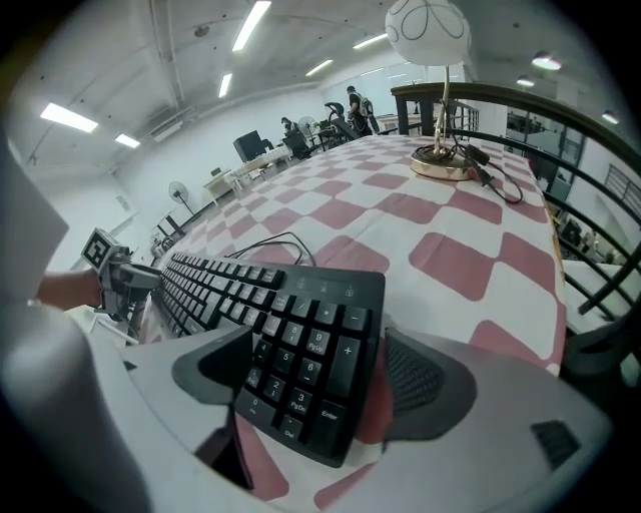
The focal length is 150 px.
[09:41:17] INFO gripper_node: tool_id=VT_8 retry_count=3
depth from camera for the spot at pixel <247, 272>
(Unit: metres) -> 0.138 m.
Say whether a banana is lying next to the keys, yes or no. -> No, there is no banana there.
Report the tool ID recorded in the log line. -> The tool ID is VT_8.
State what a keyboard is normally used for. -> Typing text into a computer
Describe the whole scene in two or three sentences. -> A wide, fisheye view shows a black keyboard lying on a checked cloth in front of pale gripper jaws, with a lamp with a round white shade further back. Behind it is a bright white room with ceiling lights, a standing fan, a monitor and a person in dark clothes. A dark curved railing runs along the right side.
what is the distance from camera to the spot at pixel <368, 140> minus the distance to the keyboard at <301, 351>
(Unit: metres) -> 0.529 m.
